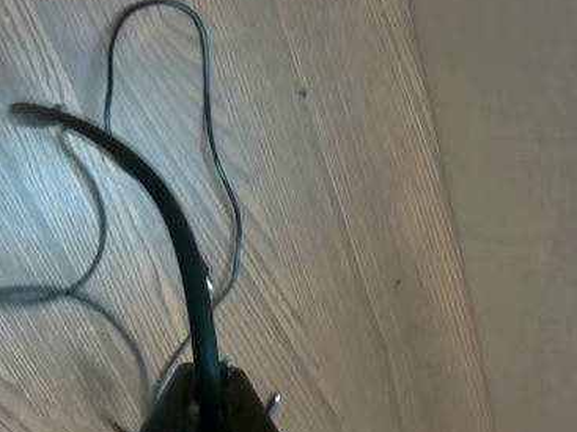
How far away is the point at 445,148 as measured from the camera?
0.655m

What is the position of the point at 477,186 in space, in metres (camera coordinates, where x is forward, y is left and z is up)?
(0.651, -0.223, 0.036)

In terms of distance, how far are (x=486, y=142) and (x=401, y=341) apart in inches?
10.88

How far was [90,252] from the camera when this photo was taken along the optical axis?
1.433 ft

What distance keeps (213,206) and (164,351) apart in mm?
153

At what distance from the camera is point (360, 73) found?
0.565 meters

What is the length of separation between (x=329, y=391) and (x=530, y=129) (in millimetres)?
375

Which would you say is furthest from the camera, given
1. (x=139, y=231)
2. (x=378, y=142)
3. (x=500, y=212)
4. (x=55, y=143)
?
(x=500, y=212)

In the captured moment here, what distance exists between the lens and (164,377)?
1.669 ft

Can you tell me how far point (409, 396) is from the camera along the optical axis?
2.428 ft

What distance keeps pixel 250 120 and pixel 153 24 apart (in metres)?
0.130

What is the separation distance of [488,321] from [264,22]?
0.525 m

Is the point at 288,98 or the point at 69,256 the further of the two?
the point at 288,98

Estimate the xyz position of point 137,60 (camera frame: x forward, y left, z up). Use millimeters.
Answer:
(424, 130, 134)

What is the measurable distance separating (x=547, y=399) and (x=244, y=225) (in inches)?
20.31

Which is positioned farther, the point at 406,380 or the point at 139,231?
the point at 406,380

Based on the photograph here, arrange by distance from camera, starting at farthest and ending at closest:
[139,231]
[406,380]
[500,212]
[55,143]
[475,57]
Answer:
[406,380] → [500,212] → [475,57] → [139,231] → [55,143]

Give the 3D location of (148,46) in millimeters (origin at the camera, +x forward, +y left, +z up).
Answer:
(427, 121, 146)

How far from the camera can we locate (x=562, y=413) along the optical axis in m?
0.744

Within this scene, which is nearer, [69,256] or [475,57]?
[69,256]

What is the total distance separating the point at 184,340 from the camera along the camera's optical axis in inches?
20.17

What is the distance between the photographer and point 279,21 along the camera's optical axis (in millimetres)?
494

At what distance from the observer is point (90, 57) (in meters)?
0.401
